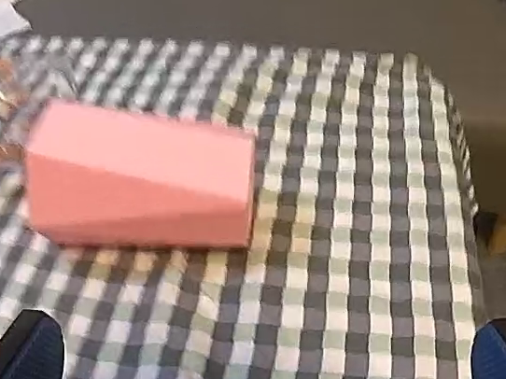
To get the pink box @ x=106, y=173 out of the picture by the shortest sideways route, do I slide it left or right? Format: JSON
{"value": "left"}
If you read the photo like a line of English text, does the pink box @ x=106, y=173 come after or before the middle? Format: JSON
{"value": "before"}
